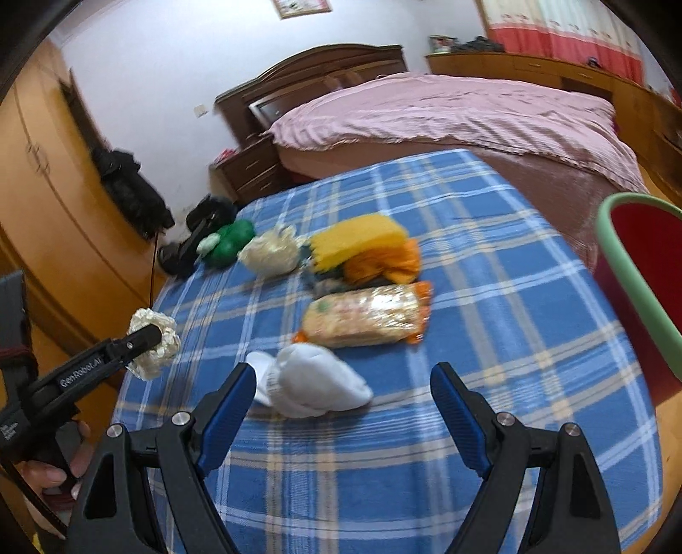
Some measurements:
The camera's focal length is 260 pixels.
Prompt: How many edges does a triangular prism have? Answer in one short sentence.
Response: A triangular prism has nine edges.

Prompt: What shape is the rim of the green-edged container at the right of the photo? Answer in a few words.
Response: Rounded, curved

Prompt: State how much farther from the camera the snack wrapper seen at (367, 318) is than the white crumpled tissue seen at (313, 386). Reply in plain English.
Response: The distance from the camera to the snack wrapper seen at (367, 318) exceeds that to the white crumpled tissue seen at (313, 386) by 5.0 centimetres.

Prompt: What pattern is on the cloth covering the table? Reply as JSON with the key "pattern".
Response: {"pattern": "plaid"}

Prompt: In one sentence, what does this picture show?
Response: A gripper reaches over a cloth-covered table holding several crumpled and packaged items, in a bedroom with a bed and wooden furniture behind.

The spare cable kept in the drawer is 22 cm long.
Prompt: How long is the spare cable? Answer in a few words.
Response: 22 cm

